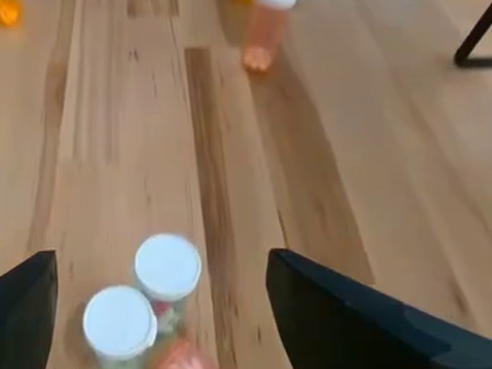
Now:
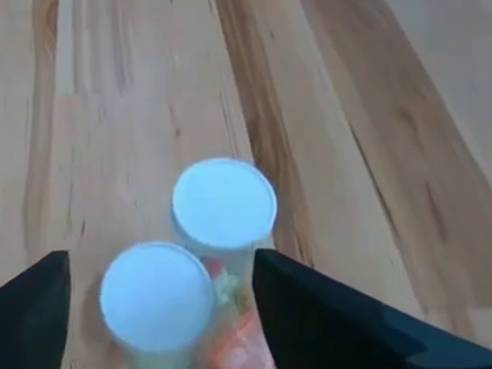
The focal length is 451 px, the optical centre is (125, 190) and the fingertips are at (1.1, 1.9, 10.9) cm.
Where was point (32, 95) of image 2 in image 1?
[40, 157]
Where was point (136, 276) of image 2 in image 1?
[108, 309]
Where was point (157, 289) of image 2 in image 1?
[120, 318]
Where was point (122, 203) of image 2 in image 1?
[101, 253]
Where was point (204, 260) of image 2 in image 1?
[153, 302]
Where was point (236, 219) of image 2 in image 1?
[175, 279]
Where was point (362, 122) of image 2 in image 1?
[287, 209]
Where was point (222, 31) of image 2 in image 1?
[191, 118]
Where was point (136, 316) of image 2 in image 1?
[104, 337]
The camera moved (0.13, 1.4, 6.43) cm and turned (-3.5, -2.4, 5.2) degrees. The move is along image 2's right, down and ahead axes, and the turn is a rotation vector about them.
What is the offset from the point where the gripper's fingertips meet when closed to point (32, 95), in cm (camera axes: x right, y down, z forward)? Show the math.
Same point in image 1: (40, 157)
Lens distortion: small
Without the rotation = (40, 157) rotated by (3.5, 2.4, -5.2) degrees = (55, 137)
Shift in y = 137 - 95 = 42 px
Pixels from centre = 137 - 190 = -53 px
Depth = (focal length × move down - pixels from centre × move ahead) / shift = (451 × 1.4 - (-53) × 6.43) / 42 = (631.4 - (-340.79)) / 42 = 972.19 / 42 = 23.1 cm
Right of the camera = (x - centre x) × depth / focal length = (32 - 125) × 23.1 / 451 = -4.8 cm
Down from the camera = (y - centre y) × depth / focal length = (95 - 190) × 23.1 / 451 = -4.9 cm
Offset = (right, down, depth) - fingertips = (-4.8, -4.9, 23.1) - (1.1, 1.9, 10.9) = (-5.9, -6.8, 12.2) cm
Between the fingers? no
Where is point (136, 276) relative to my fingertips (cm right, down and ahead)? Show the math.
Same point in image 1: (108, 309)
Lens distortion: small
Without the rotation = (108, 309) rotated by (3.5, 2.4, -5.2) degrees = (136, 280)
Shift in y = 280 - 276 = 4 px, too small to triangulate
Estimated depth ≈ 10.5 cm
Right of the camera = (x - centre x) × depth / focal length = (136 - 125) × 10.5 / 451 = 0.3 cm
Down from the camera = (y - centre y) × depth / focal length = (276 - 190) × 10.5 / 451 = 2.0 cm
Offset = (right, down, depth) - fingertips = (0.3, 2.0, 10.5) - (1.1, 1.9, 10.9) = (-0.8, 0.1, -0.4) cm
Between the fingers? yes
